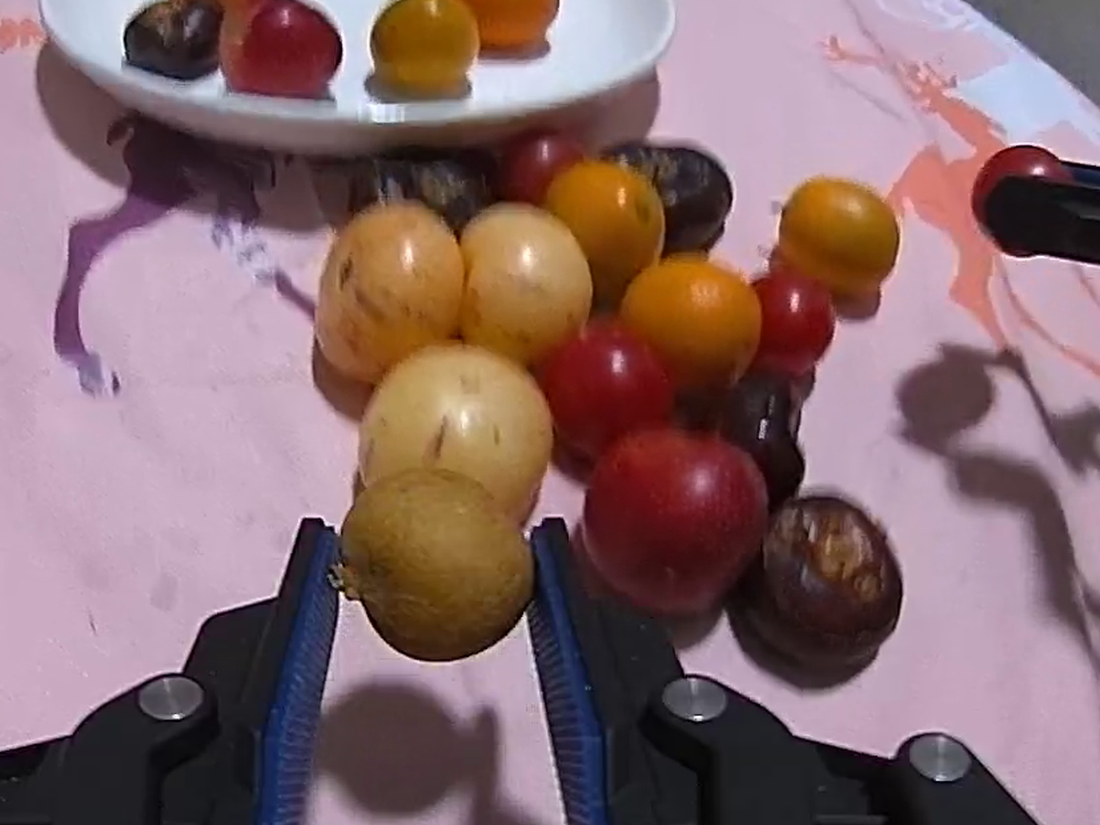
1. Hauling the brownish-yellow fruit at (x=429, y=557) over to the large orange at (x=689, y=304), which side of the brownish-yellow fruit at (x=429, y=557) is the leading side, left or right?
Right.
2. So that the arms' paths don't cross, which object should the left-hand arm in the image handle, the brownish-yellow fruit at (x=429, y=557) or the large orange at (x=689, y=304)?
The brownish-yellow fruit.
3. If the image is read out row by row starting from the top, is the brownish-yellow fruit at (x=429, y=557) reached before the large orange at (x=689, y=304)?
No.
